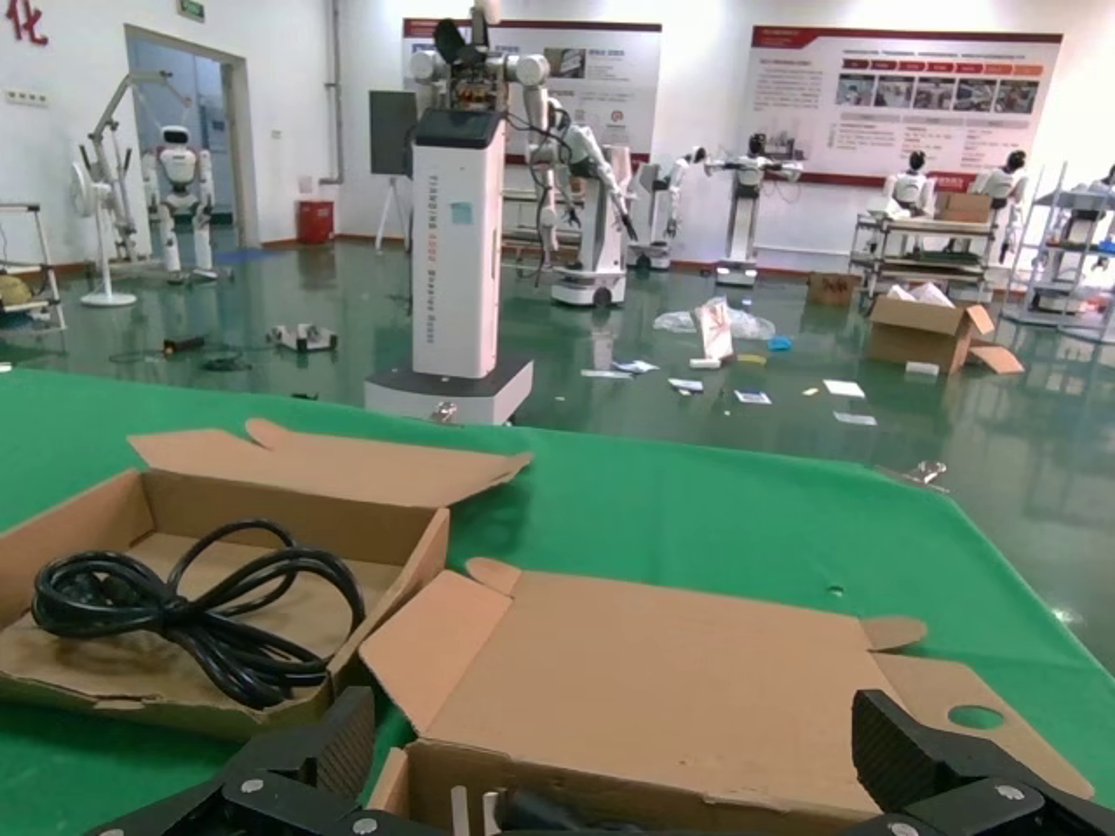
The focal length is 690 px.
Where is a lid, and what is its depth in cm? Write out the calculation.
Position in the image: (331, 465)
Edges: (131, 437), (496, 483)
Size in pixels = sqrt((496 - 131)**2 + (483 - 437)**2) = 368 px
Real size ~ 30.6 cm
Depth = focal length * real size / size in pixels = 690 * 30.6 / 368 = 57.4 cm
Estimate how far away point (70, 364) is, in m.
3.621
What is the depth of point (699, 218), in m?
6.282
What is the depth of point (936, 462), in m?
2.839
